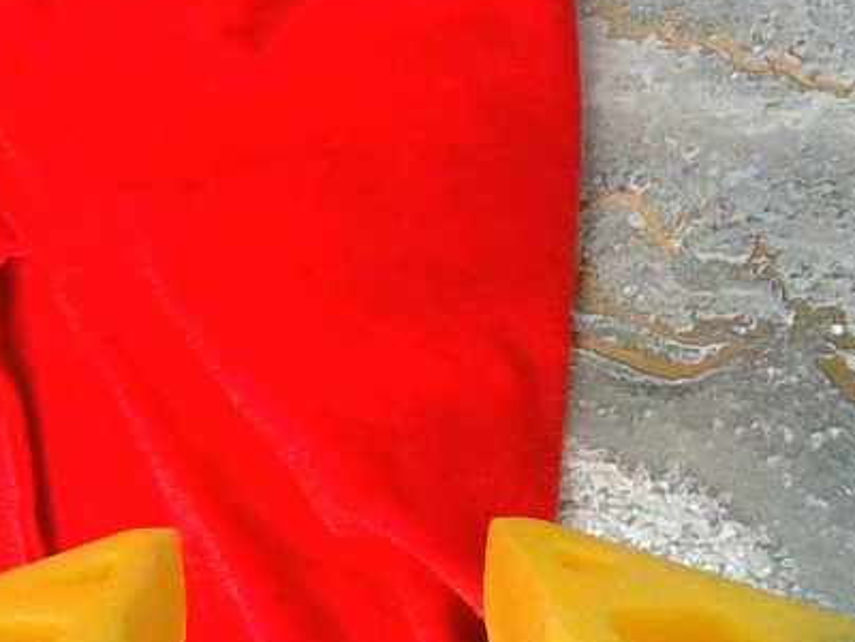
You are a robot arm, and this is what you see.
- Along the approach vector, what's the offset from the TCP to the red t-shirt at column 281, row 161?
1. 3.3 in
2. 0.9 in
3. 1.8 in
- 1.
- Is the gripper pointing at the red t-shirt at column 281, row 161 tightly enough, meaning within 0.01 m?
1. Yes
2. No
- 2.
